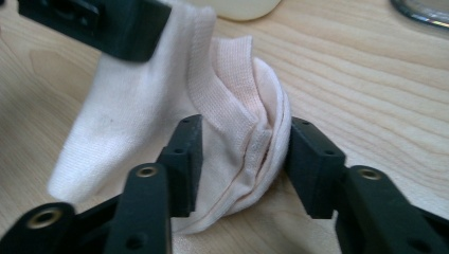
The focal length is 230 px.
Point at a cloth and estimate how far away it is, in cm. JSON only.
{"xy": [203, 76], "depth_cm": 9.4}
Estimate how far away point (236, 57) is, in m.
0.103
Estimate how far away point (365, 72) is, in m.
0.129
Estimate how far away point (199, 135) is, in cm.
8.3
